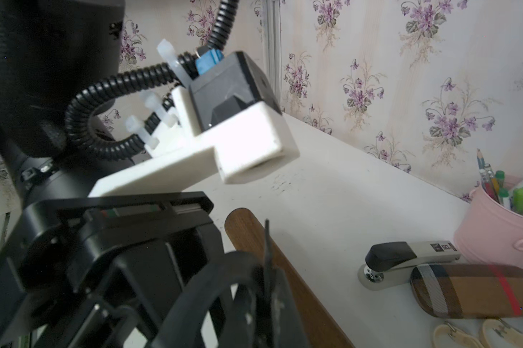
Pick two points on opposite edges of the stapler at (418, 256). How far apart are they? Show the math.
Actual size ≈ 14.9 cm
Endpoints: (357, 272), (454, 247)
Size in the image = √((454 − 357)² + (272 − 247)²) = 100 px
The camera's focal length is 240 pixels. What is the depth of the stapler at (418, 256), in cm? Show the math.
Distance from the camera = focal length × actual size ÷ size in the image = 240 × 14.9 ÷ 100 = 35.8 cm
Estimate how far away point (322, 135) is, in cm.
72.4
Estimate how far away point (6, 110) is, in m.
0.117
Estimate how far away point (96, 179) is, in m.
0.126
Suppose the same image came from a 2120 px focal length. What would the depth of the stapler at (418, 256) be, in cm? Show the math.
Distance from the camera = focal length × actual size ÷ size in the image = 2120 × 14.9 ÷ 100 = 315.9 cm
